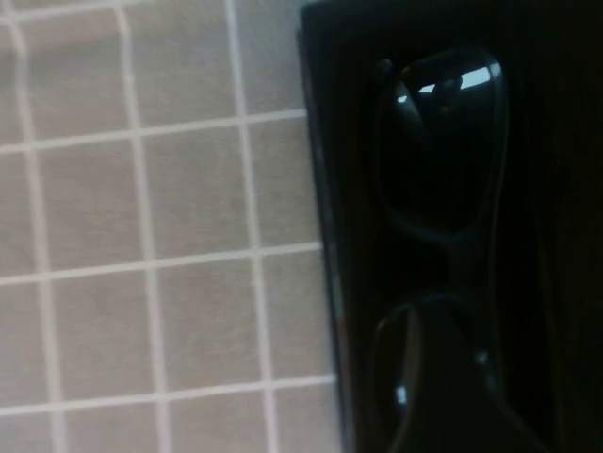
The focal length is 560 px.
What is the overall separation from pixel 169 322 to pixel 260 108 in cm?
8.4

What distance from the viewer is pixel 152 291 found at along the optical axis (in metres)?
0.207

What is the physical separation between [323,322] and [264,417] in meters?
0.040

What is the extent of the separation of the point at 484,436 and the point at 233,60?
0.553ft

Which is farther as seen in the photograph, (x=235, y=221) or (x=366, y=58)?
(x=235, y=221)

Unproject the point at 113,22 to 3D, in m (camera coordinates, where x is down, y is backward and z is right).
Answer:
(-0.077, -0.208, -0.066)

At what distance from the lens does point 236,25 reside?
206mm

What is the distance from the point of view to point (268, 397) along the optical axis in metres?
0.205

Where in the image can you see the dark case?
[321, 188]

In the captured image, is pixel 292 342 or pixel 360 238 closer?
pixel 360 238

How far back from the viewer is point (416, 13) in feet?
0.592

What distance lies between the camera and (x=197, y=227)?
206 millimetres

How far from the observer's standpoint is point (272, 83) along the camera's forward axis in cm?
20.5

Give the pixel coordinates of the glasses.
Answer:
(442, 142)

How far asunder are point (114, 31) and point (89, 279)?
91 millimetres

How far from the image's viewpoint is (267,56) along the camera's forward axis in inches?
8.06

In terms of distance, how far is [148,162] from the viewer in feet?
0.678

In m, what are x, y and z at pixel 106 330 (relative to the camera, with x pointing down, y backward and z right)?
(0.036, -0.208, -0.068)
